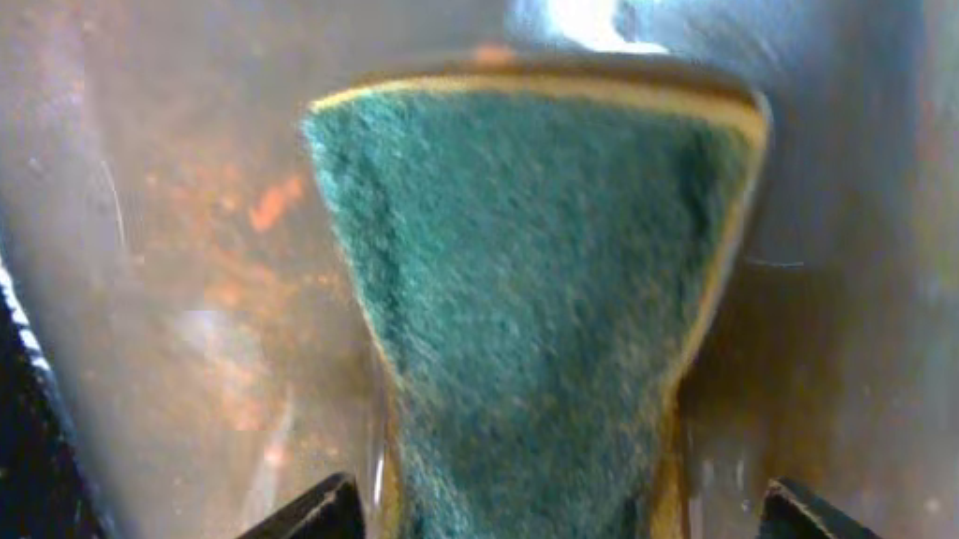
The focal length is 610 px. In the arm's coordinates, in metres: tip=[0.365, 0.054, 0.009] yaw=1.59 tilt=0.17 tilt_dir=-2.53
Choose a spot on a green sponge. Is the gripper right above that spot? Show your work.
Green sponge: pixel (525, 326)
Where the gripper would land: (557, 508)
Error right in the image ≈ -0.004 m
Error up in the image ≈ 0.029 m
Image right, in the arm's axes = (cos(yaw), sin(yaw)) = (cos(1.59), sin(1.59)) = (-0.019, 1.000)
Image up, in the arm's axes = (-sin(yaw), cos(yaw)) = (-1.000, -0.019)
Move = error right × image right + error up × image up = -0.004 × (-0.019, 1.000) + 0.029 × (-1.000, -0.019) = (-0.029, -0.005) m
New position = tip + move = (0.365, 0.054) + (-0.029, -0.005) = (0.336, 0.049) m
Distance to move = √((-0.029)² + (-0.005)²) = 0.029 m
Lined up (within 0.02 m)? 0.029 ≥ 0.02, so no
